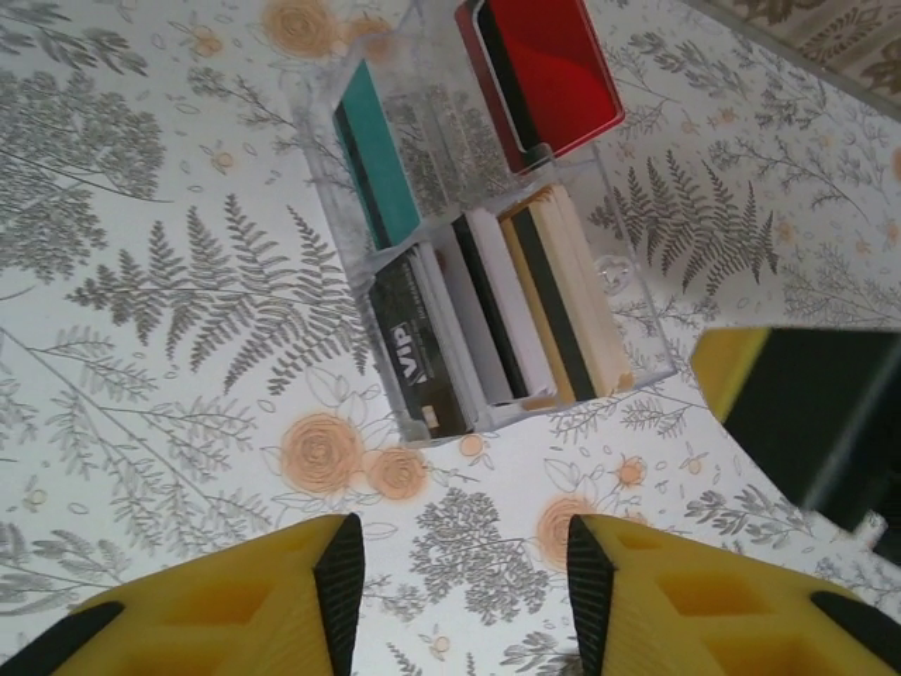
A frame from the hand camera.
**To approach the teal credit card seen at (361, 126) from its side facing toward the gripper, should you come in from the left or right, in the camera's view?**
Right.

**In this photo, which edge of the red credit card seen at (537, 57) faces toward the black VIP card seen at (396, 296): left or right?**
Left.

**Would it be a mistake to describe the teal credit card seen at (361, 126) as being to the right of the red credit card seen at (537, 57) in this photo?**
Yes.

